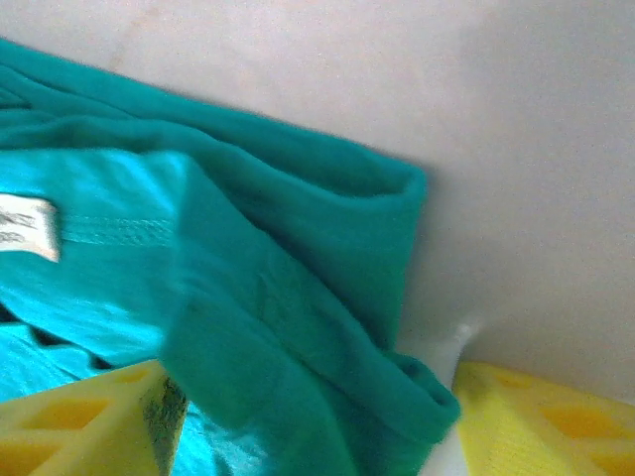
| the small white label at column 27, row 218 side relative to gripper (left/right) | left |
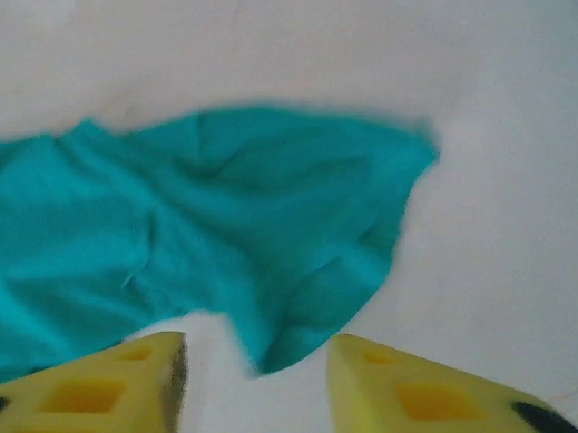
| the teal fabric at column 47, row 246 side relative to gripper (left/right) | left |
